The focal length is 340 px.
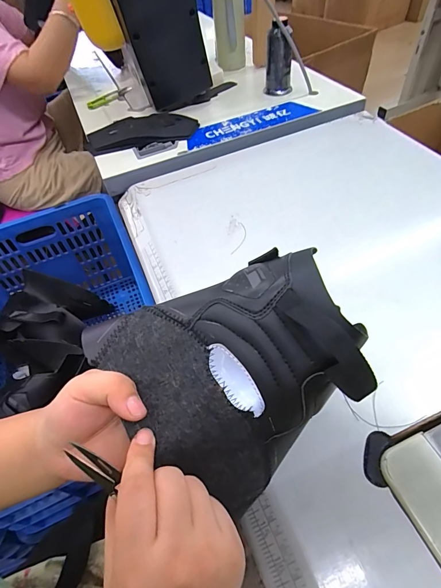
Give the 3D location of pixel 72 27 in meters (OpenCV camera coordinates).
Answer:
(-0.312, -0.560, 0.708)

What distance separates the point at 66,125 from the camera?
1128mm

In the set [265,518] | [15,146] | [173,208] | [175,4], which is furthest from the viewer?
[15,146]

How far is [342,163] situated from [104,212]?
1.915 feet

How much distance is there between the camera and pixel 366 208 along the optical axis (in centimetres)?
52.1

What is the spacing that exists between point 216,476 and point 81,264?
848 mm

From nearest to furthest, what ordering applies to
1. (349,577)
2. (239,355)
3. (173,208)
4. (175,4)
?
(239,355)
(349,577)
(173,208)
(175,4)

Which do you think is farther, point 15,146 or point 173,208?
point 15,146

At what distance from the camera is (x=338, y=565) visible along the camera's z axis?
0.255m

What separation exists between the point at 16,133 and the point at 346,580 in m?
1.098

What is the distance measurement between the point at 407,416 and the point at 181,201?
0.424m

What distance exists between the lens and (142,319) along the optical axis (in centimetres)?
25.1

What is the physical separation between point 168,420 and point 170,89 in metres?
0.679

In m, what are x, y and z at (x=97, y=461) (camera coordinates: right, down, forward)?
(-0.073, 0.100, 0.201)

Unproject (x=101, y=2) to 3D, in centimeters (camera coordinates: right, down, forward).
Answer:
(-20.9, -51.5, 59.4)

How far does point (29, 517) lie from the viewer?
23.00 inches

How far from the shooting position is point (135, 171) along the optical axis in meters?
0.586

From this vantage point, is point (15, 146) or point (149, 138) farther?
point (15, 146)

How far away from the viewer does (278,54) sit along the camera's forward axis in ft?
2.192

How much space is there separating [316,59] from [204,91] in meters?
0.776

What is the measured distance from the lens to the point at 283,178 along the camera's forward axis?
0.572 meters

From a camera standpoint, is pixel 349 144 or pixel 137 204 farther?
pixel 349 144

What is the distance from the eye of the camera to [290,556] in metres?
0.264
